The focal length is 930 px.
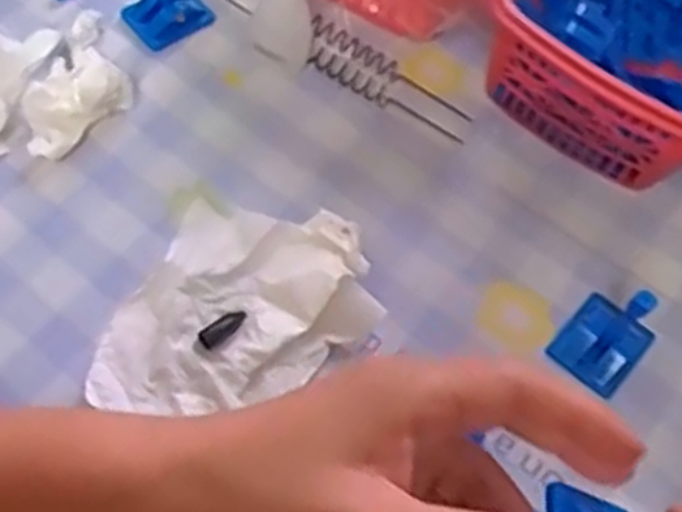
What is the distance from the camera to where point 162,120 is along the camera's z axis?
48.0 cm

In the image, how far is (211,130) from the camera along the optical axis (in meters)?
0.48

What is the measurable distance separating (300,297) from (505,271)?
4.26 inches

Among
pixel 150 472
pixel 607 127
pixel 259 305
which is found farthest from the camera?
pixel 607 127

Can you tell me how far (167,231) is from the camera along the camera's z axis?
445 millimetres

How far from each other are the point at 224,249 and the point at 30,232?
3.72 inches

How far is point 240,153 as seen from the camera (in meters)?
0.48

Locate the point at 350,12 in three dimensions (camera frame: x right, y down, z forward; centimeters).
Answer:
(0.4, -13.8, 53.4)

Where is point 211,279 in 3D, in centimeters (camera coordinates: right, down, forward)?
(-6.1, 1.1, 43.3)

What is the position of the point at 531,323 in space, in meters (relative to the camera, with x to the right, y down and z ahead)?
(0.087, 0.031, 0.468)

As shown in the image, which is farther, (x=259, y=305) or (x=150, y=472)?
(x=259, y=305)

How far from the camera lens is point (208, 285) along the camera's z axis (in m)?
0.43

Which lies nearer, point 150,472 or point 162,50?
point 150,472

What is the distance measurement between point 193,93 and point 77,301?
0.14 meters

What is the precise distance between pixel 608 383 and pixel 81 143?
0.28 metres

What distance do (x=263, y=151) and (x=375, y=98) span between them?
7.3 cm

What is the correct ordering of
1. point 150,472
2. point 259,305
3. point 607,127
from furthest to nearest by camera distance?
point 607,127 > point 259,305 > point 150,472

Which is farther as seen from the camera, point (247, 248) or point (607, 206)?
point (607, 206)

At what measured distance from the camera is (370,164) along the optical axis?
49.4 centimetres

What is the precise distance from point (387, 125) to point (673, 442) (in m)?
0.20

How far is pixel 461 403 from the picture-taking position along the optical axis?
11.60 inches

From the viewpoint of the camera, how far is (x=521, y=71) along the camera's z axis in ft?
1.61

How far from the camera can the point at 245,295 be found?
435mm
